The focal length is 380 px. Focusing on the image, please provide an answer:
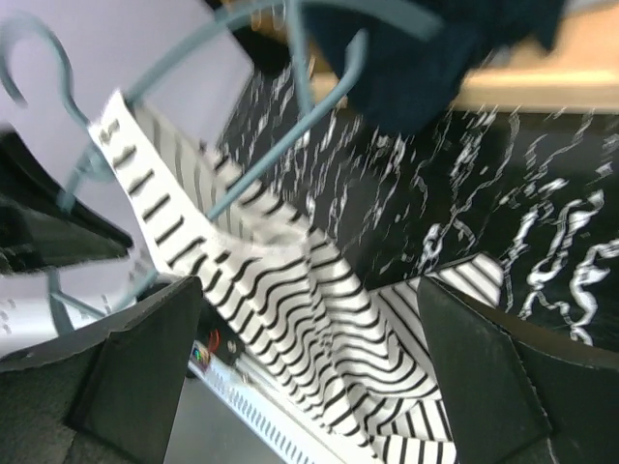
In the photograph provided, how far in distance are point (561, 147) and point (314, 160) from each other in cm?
35.6

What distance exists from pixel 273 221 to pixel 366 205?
0.315 m

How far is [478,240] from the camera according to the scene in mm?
458

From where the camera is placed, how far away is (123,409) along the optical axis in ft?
0.293

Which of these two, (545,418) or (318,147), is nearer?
(545,418)

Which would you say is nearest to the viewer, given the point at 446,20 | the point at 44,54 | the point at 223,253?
the point at 223,253

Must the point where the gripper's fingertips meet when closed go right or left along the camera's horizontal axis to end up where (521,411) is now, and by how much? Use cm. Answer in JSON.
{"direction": "right", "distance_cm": 4.4}

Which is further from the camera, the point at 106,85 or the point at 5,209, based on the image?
the point at 106,85

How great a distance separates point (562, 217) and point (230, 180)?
1.208 feet

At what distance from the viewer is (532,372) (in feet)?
0.236

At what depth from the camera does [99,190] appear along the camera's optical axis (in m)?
0.768

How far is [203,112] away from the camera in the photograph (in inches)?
34.60

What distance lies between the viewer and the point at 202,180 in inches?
9.52

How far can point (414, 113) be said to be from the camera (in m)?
0.505

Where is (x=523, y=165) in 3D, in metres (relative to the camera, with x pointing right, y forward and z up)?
(0.253, 0.453, 0.085)

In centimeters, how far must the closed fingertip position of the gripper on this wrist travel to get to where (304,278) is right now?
13.6

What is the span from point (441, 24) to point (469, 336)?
19.43 inches

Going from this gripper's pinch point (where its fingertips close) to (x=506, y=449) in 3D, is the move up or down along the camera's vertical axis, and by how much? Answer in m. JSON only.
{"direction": "down", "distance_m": 0.028}

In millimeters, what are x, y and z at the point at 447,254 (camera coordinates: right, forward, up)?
(168, 474, -23)

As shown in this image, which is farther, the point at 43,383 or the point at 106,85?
the point at 106,85

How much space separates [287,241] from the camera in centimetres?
27.1

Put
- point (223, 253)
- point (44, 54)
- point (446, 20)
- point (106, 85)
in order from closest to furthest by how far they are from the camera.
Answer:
1. point (223, 253)
2. point (446, 20)
3. point (44, 54)
4. point (106, 85)

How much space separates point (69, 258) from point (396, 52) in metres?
0.430

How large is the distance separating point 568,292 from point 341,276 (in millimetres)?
255

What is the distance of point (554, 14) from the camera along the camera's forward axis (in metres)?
0.446

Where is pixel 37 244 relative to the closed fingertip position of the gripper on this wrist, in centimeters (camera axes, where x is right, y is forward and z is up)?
(-20.4, 13.0, 1.3)

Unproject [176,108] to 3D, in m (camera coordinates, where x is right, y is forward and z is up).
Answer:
(-0.302, 0.831, 0.281)
